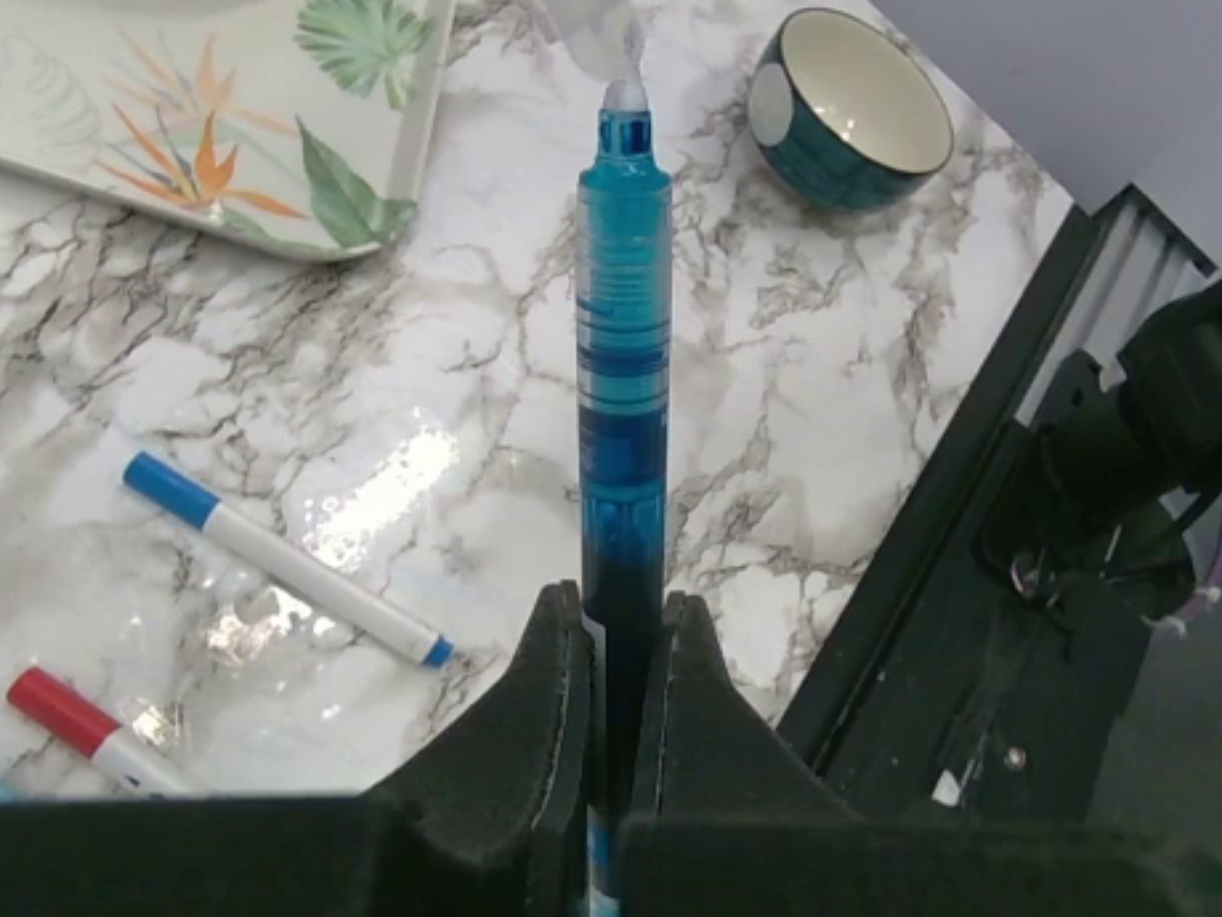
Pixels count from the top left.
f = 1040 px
(1) If someone blew on the leaf-patterned tray located at x=227, y=78 from the side facing away from the middle of the photo, which way would it drift in the image, left or right?
Solution: right
(2) Want the leaf-patterned tray located at x=227, y=78 closer to the image centre? Push it from which side, right or left?
Solution: left
